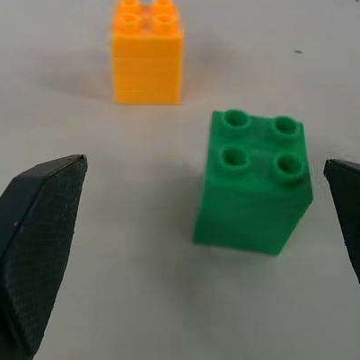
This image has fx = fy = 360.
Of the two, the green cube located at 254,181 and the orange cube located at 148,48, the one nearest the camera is the green cube.
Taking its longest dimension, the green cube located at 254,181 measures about 1.8 inches.
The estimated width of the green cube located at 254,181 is 1.2 inches.
